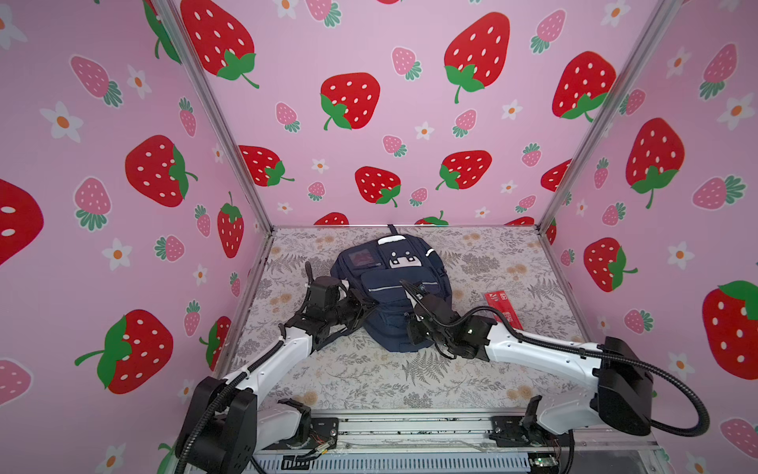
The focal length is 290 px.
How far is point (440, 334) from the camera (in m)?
0.639
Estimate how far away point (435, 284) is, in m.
0.934
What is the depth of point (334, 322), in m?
0.712
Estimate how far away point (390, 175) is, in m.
1.100
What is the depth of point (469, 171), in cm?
108.0
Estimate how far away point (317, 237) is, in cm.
121.4
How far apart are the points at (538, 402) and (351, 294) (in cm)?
51.1
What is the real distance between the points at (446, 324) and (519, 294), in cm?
55.4
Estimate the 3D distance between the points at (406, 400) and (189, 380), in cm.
59.8
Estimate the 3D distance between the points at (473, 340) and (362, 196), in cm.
78.5
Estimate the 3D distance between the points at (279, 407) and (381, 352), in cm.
34.9
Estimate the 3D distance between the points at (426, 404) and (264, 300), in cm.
64.1
